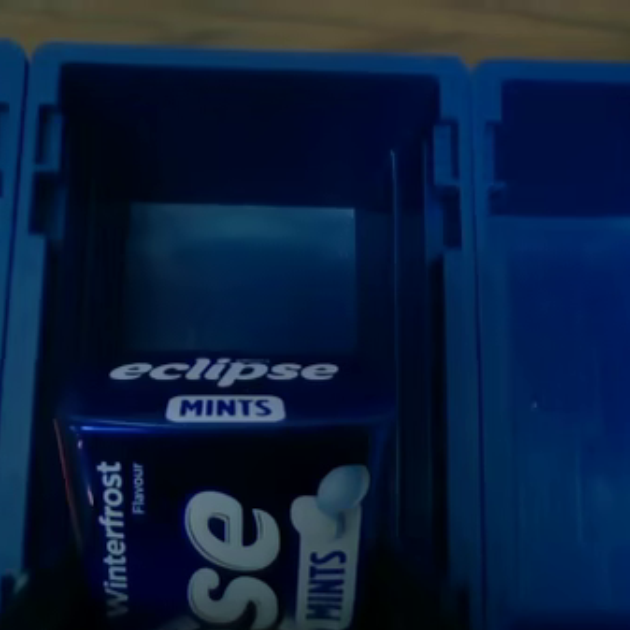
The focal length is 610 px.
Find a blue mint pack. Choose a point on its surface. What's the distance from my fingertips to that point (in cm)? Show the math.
Where the fingertips would meet: at (243, 530), depth ~ 9.9 cm
Blue mint pack: at (221, 447), depth ~ 6.4 cm
Ahead = object depth - fingertip depth = 6.4 - 9.9 = -3.5 cm
Right of the fingertips ~ -0.2 cm
Down from the fingertips ~ -1.9 cm
Straight-line distance = sqrt(ahead**2 + right**2 + down**2) = sqrt((-3.5)**2 + (-0.2)**2 + (-1.9)**2) = 4.0 cm
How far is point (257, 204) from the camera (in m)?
0.20
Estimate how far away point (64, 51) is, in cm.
13.5
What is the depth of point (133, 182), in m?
0.19
